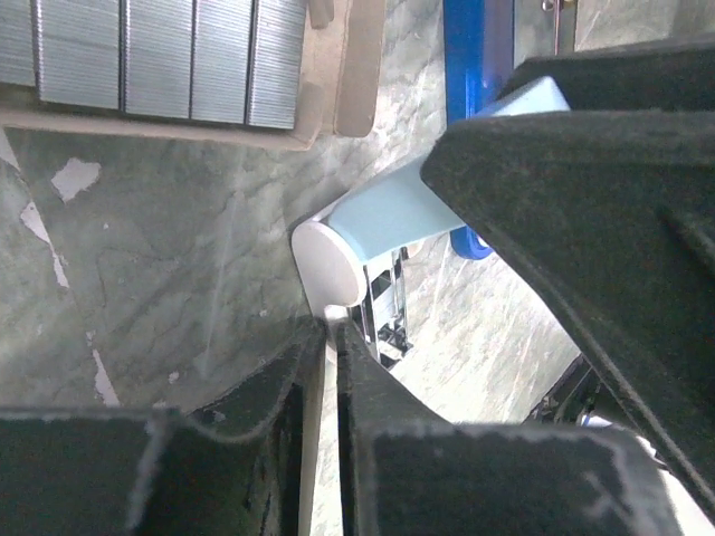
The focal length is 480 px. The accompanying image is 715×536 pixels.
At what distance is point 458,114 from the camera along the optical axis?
0.166 meters

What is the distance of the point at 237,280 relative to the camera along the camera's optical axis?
125mm

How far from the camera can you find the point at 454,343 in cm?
23.0

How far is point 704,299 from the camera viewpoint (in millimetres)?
64

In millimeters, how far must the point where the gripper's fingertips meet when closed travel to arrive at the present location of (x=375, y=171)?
51

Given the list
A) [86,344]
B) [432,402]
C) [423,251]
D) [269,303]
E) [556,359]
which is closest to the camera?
[86,344]

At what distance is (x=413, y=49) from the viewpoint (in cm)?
14.7

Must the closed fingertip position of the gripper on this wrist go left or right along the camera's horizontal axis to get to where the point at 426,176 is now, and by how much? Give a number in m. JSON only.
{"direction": "right", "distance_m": 0.021}

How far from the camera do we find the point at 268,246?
129 millimetres

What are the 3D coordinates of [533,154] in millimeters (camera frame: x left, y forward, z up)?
(-25, 68, 16)

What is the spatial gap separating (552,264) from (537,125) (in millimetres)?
21

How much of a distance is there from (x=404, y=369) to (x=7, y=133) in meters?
0.160

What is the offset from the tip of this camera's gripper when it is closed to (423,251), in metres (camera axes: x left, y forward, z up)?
(-0.034, 0.036, 0.025)

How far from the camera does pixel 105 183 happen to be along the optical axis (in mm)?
94

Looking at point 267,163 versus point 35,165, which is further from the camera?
point 267,163

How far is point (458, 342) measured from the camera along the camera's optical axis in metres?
0.234

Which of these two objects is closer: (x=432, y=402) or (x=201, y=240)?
(x=201, y=240)

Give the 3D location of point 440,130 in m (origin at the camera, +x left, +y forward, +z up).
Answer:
(-0.029, 0.169, 0.048)

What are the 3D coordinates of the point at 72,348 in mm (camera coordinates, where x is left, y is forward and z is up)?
(60, 99, -17)

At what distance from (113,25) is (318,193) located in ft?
0.219

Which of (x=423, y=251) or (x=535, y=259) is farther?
(x=423, y=251)

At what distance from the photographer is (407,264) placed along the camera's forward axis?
0.180 m

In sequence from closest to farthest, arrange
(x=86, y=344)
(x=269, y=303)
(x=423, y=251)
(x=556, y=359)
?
1. (x=86, y=344)
2. (x=269, y=303)
3. (x=423, y=251)
4. (x=556, y=359)

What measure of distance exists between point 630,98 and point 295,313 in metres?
0.100

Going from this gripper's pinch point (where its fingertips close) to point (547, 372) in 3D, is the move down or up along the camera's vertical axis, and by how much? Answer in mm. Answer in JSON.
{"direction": "down", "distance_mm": 60}

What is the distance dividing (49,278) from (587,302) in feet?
0.317

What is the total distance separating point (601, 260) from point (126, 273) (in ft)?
0.299
